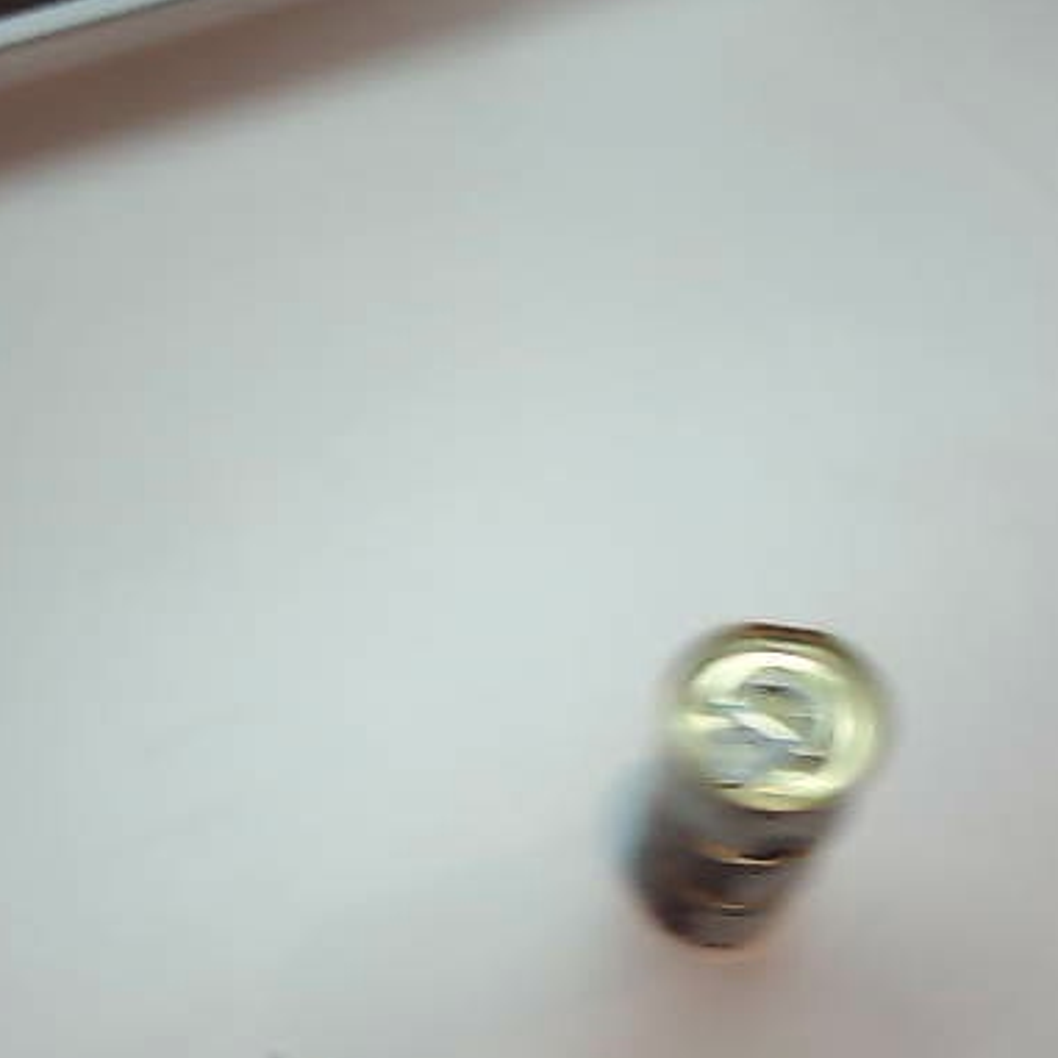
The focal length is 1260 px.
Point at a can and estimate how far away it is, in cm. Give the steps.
Position in the image: (773, 726)
Opposite edges: (659, 772), (848, 801)
Size in the image = sqrt((848 - 659)^2 + (801 - 772)^2) = 191 px
Actual size ≈ 5.0 cm
Depth = focal length * actual size / size in the image = 1260 * 5.0 / 191 = 33.0 cm
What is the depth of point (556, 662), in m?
0.461
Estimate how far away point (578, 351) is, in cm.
55.2
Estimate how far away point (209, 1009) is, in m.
0.392
